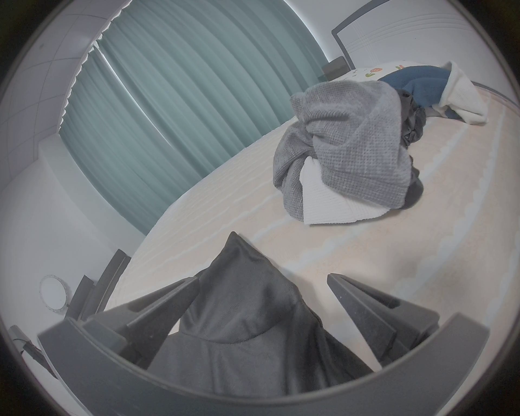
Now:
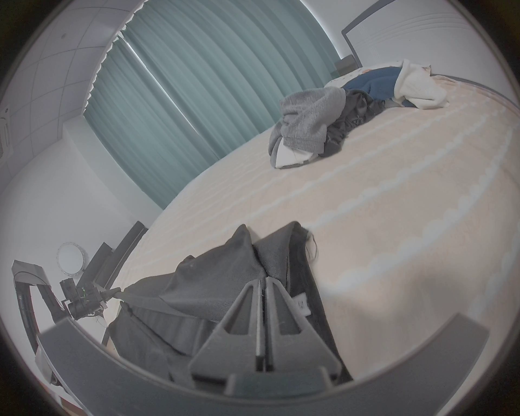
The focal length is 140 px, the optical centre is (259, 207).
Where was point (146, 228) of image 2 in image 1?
[128, 257]
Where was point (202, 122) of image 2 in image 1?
[181, 138]
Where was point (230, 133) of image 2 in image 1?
[212, 149]
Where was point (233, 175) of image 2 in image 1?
[219, 213]
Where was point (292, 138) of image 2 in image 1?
[354, 175]
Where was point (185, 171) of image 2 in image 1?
[165, 193]
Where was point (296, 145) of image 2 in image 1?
[363, 191]
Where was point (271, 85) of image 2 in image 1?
[255, 94]
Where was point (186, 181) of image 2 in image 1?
[167, 203]
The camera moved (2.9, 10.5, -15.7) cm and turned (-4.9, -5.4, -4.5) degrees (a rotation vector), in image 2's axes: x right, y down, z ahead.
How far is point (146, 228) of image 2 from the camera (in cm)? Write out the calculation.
In image 1: (128, 257)
Lens distortion: too large to triangulate
Depth ≈ 199.4 cm
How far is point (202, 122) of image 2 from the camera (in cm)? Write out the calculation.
In image 1: (181, 138)
Lens distortion: too large to triangulate
Depth ≈ 138.7 cm
